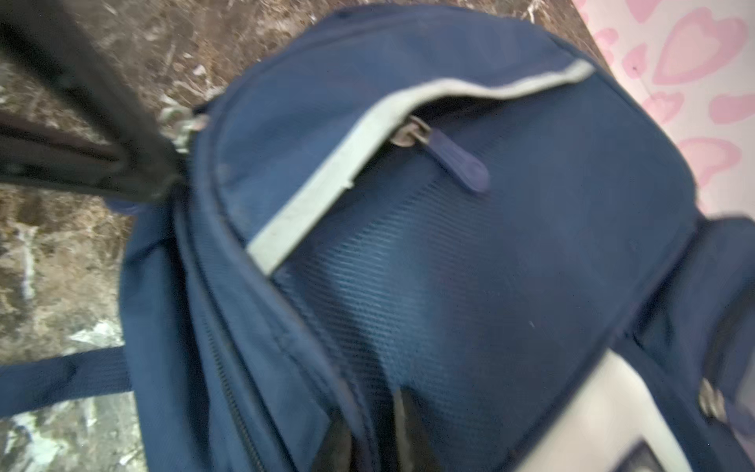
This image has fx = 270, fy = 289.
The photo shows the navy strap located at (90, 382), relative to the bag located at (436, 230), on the left.
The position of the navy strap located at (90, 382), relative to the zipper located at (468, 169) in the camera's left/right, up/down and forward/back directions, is 7.8 in left, 4.0 in down and 1.3 in forward.
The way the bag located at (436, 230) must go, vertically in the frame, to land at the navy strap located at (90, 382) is down.
